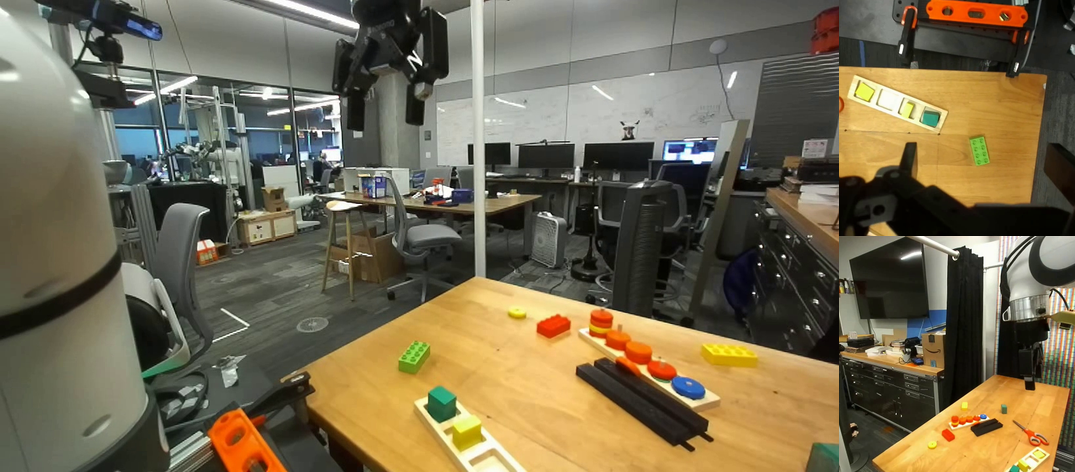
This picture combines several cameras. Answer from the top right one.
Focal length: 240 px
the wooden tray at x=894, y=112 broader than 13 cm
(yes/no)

no

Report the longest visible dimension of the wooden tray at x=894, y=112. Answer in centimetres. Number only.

21.6

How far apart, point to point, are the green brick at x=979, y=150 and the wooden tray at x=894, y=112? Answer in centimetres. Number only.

20.6

